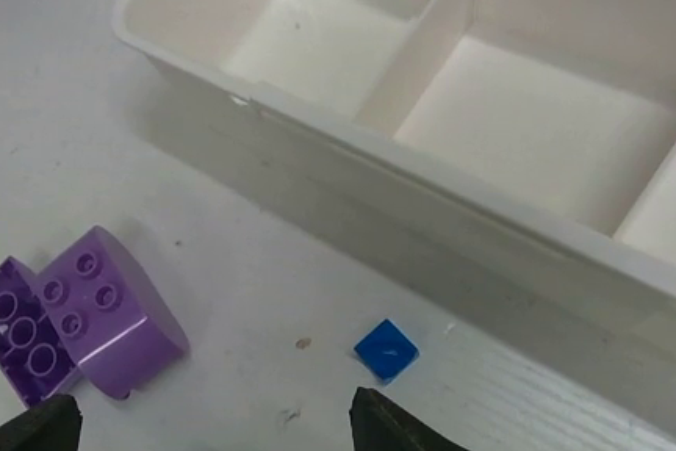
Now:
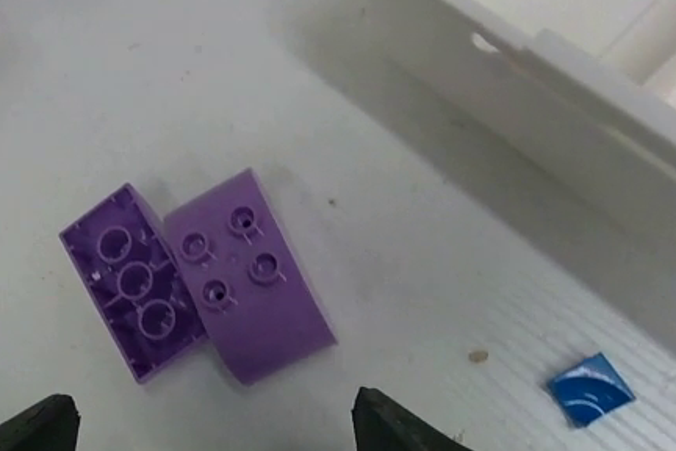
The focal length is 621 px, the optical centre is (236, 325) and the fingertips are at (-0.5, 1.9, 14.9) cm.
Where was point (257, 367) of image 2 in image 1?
[117, 378]
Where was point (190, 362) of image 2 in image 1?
[72, 389]
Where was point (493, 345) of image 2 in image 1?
[313, 331]
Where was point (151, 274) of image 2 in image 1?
[34, 325]
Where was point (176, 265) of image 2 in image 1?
[45, 311]
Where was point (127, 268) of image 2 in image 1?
[16, 323]
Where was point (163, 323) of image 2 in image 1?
[48, 362]
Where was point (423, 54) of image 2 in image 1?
[220, 116]
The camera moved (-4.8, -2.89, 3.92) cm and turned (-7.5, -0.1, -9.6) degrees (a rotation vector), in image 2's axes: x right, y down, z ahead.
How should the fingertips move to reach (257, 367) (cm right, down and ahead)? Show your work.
Match in image 1: (117, 378)
Lens distortion: small
Without the rotation = (117, 378) rotated by (7.5, 0.1, 9.6) degrees = (118, 276)
Disparity in x = 118 - 257 = -139 px
Pixels from centre = 118 - 236 = -118 px
Depth = (focal length * move right - pixels from centre * move ahead) / disparity = (621 * (-4.8) - (-118) * 3.92) / (-139) = (-2980.8 - (-462.56)) / (-139) = -2518.24 / (-139) = 18.1 cm
Right of the camera = (x - centre x) * depth / focal length = (257 - 236) * 18.1 / 621 = 0.6 cm
Down from the camera = (y - centre y) * depth / focal length = (367 - 325) * 18.1 / 621 = 1.2 cm
Offset = (right, down, depth) - fingertips = (0.6, 1.2, 18.1) - (-0.5, 1.9, 14.9) = (1.1, -0.7, 3.2) cm
Is that point where the fingertips would close? no
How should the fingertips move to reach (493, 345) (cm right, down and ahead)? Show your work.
Match in image 1: (313, 331)
Lens distortion: small
Without the rotation = (313, 331) rotated by (7.5, 0.1, 9.6) degrees = (319, 263)
Disparity in x = 319 - 493 = -174 px
Pixels from centre = 319 - 236 = 83 px
Depth = (focal length * move right - pixels from centre * move ahead) / disparity = (621 * (-4.8) - 83 * 3.92) / (-174) = (-2980.8 - 325.36) / (-174) = -3306.16 / (-174) = 19.0 cm
Right of the camera = (x - centre x) * depth / focal length = (493 - 236) * 19.0 / 621 = 7.9 cm
Down from the camera = (y - centre y) * depth / focal length = (345 - 325) * 19.0 / 621 = 0.6 cm
Offset = (right, down, depth) - fingertips = (7.9, 0.6, 19.0) - (-0.5, 1.9, 14.9) = (8.4, -1.3, 4.1) cm
Is that point where the fingertips would close? no
